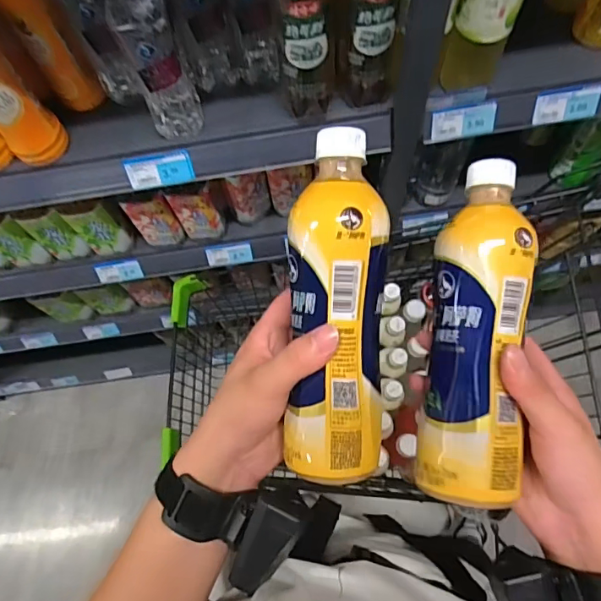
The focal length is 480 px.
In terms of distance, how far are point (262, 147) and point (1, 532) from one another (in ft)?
5.026

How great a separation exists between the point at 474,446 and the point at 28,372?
1.609 m

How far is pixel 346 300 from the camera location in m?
0.287

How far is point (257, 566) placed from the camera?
30.3 centimetres

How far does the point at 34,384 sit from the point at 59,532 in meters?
0.489

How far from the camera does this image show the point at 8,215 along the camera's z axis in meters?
0.724

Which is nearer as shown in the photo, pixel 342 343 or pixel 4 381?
pixel 342 343

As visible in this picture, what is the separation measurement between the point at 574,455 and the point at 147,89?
20.98 inches

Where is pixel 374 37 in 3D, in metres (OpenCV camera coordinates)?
(0.075, -0.268, 0.515)

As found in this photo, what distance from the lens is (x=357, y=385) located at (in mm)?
293

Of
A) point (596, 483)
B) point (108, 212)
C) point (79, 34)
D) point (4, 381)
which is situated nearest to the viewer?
point (596, 483)

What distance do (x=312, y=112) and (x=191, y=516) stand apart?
483mm

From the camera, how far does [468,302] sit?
0.299 metres

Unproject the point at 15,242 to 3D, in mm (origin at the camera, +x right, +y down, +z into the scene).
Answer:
(-457, -92, 778)

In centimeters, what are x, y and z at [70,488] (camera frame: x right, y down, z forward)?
(-75.3, 61.9, 153.1)

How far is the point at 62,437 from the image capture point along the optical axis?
1550 millimetres

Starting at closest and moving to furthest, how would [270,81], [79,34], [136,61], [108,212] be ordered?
1. [136,61]
2. [79,34]
3. [270,81]
4. [108,212]

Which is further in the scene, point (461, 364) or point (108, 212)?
point (108, 212)

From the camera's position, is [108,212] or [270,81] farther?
[108,212]

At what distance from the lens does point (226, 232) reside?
841mm

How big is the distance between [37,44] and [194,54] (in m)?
0.173

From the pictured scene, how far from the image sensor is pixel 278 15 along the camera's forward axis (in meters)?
0.493

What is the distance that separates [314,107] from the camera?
23.51 inches
